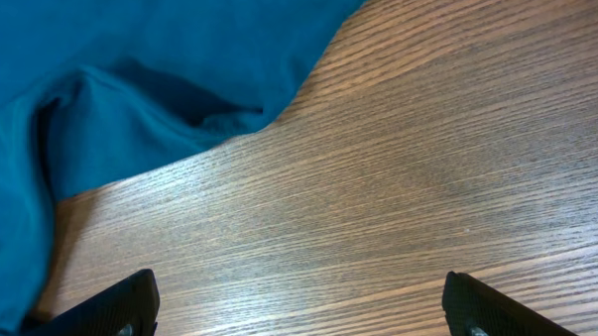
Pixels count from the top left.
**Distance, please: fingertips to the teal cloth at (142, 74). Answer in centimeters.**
17.1 centimeters

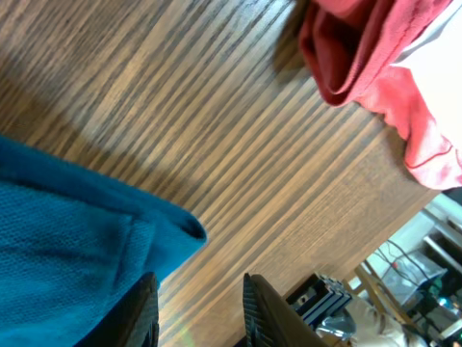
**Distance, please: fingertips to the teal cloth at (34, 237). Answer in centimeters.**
6.0 centimeters

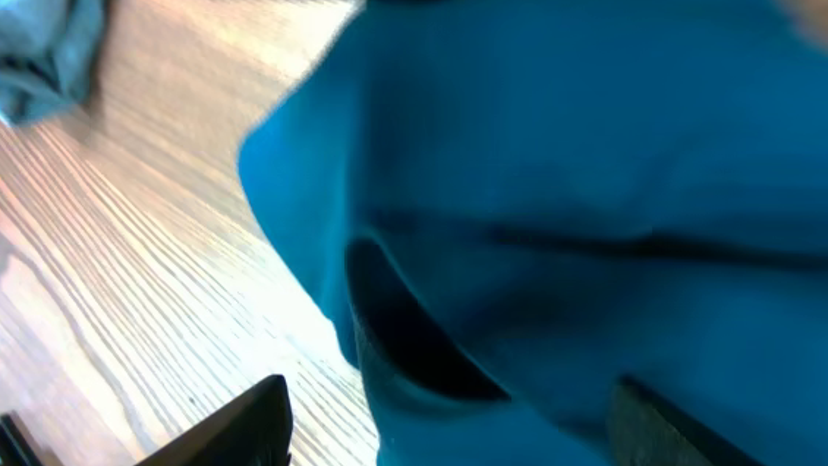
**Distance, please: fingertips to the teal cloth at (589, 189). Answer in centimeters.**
10.2 centimeters

